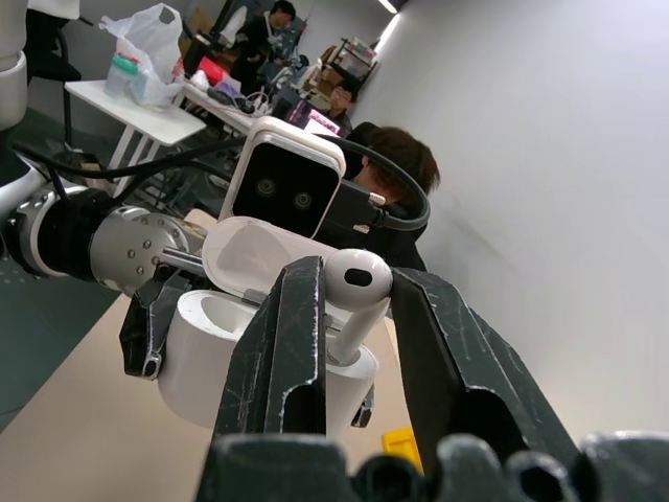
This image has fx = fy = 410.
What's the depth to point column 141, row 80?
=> Approximately 150.4 centimetres.
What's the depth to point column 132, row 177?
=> Approximately 27.5 centimetres.
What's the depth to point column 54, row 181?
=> Approximately 28.1 centimetres.
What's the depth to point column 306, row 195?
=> Approximately 17.8 centimetres.
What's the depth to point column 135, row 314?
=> Approximately 12.2 centimetres.
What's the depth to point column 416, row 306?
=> Approximately 7.9 centimetres.
